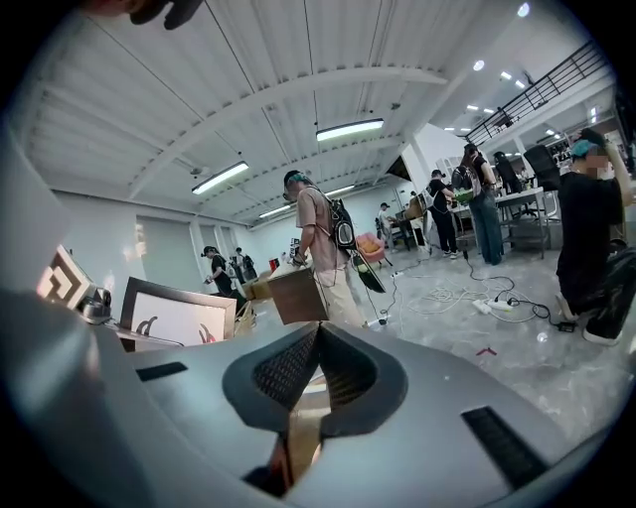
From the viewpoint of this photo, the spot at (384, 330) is 1.16 m away.
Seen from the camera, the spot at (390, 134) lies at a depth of 2.70 m.
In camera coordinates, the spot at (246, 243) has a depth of 4.66 m.
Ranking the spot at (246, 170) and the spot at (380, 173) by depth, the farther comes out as the spot at (380, 173).
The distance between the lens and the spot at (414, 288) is 1.66 m.
